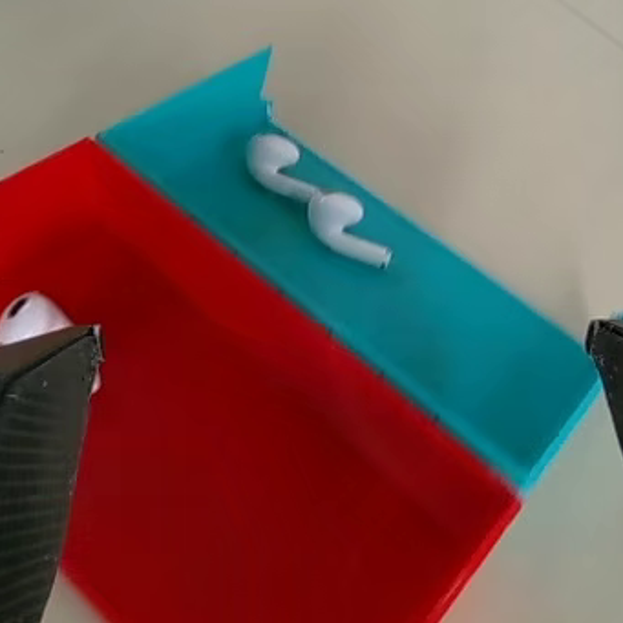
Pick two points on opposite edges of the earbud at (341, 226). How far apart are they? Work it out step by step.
Real span ≈ 2.7 cm
Edges: (322, 194), (365, 264)
Span in pixels = √((365 − 322)² + (264 − 194)²) = 82 px
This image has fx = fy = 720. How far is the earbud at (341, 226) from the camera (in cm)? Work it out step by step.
Distance from the camera = focal length × real span / span in pixels = 720 × 2.7 / 82 = 23.7 cm
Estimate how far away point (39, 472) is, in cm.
7.9
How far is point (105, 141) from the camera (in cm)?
21.1
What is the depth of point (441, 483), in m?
0.17
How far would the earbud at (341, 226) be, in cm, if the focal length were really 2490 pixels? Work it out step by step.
Distance from the camera = focal length × real span / span in pixels = 2490 × 2.7 / 82 = 82.0 cm
